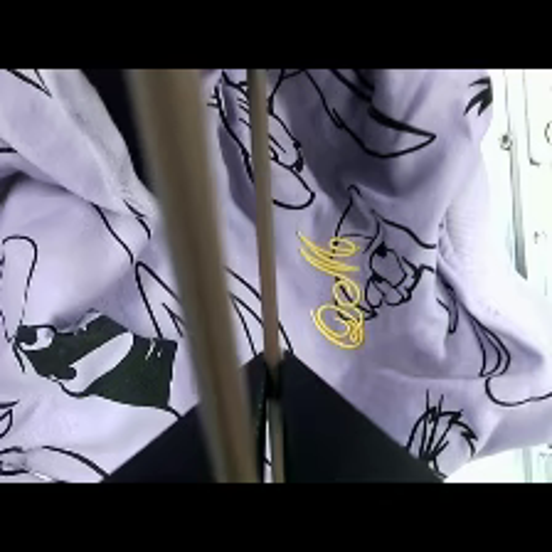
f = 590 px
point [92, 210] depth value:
23.8 centimeters
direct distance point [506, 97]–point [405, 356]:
15.6 centimeters
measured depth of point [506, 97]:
32.1 centimeters
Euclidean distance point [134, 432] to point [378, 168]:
15.8 centimeters
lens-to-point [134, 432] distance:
24.9 centimeters
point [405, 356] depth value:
28.0 centimeters
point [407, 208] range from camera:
25.4 centimeters
